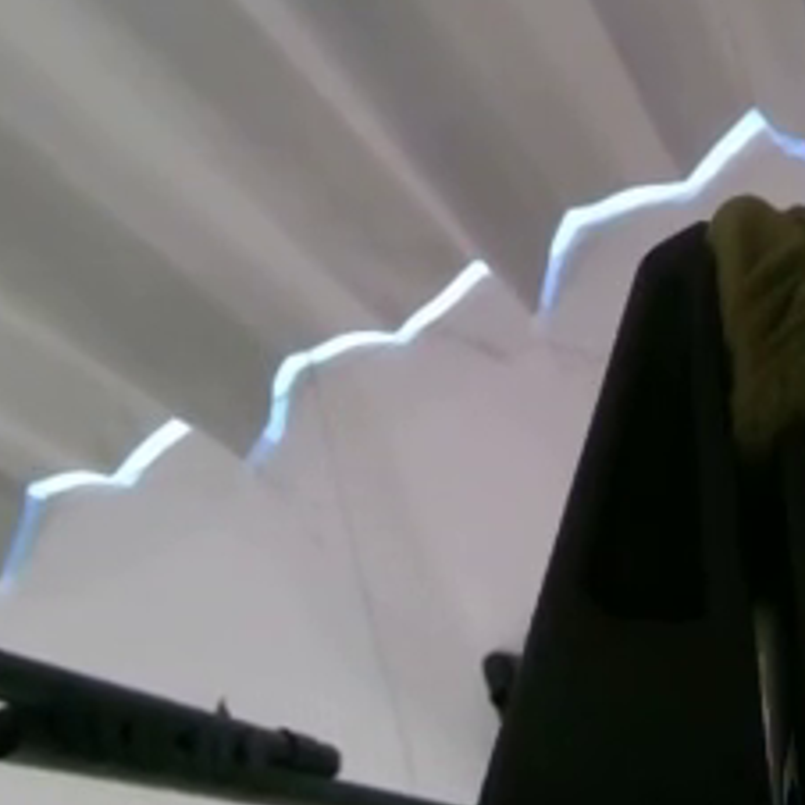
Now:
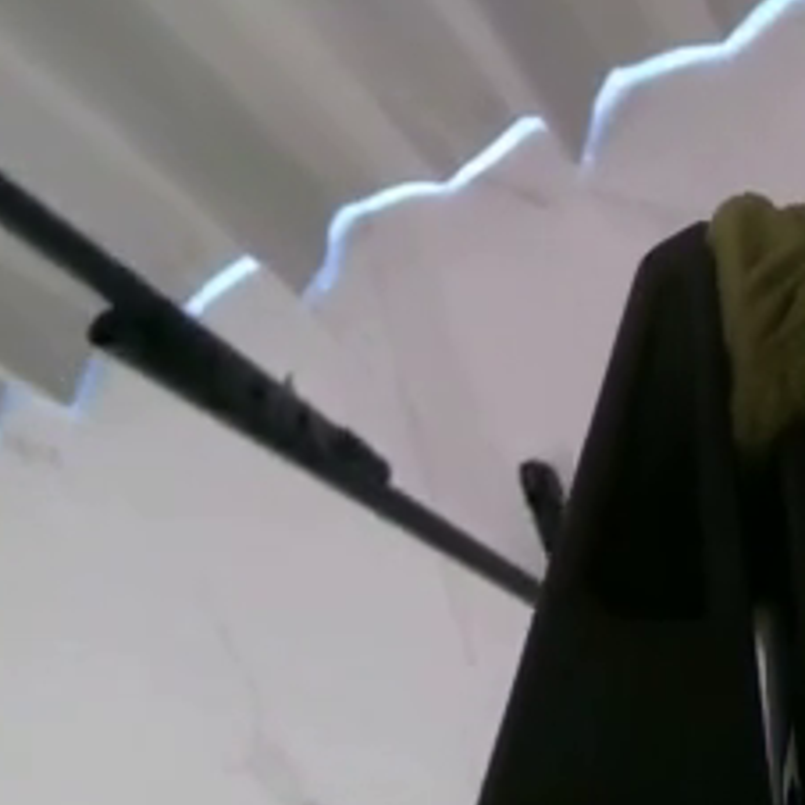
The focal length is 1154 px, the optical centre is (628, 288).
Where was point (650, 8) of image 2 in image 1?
[603, 148]
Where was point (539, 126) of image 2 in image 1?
[491, 274]
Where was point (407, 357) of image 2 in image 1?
[359, 528]
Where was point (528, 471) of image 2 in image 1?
[493, 665]
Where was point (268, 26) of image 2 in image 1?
[199, 195]
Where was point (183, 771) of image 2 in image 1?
out of view
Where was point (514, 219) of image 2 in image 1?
[469, 373]
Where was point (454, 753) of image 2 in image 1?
out of view
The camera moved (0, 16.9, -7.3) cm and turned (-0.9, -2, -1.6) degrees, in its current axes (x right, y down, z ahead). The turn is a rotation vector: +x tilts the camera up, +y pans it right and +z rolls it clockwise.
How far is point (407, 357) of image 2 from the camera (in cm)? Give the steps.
Match in image 1: (359, 528)
Lens distortion: small
With the camera's turn undone = (359, 528) rotated by (0.9, 2, 1.6) degrees = (396, 500)
Disparity in y = 500 − 357 = 143 px
Pixels from centre = 500 − 288 = 212 px
Depth = (focal length × move down − pixels from centre × move ahead) ÷ disparity = (1154 × 16.9 − 212 × (-7.3)) ÷ 143 = (19502.6 − (-1547.6)) ÷ 143 = 21050.2 ÷ 143 = 147.2 cm
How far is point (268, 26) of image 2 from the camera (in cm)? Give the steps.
Match in image 1: (199, 195)
Lens distortion: small
With the camera's turn undone = (199, 195) rotated by (0.9, 2, 1.6) degrees = (247, 167)
Disparity in y = 167 − 26 = 141 px
Pixels from centre = 167 − 288 = -121 px
Depth = (focal length × move down − pixels from centre × move ahead) ÷ disparity = (1154 × 16.9 − (-121) × (-7.3)) ÷ 141 = (19502.6 − 883.3) ÷ 141 = 18619.3 ÷ 141 = 132.1 cm
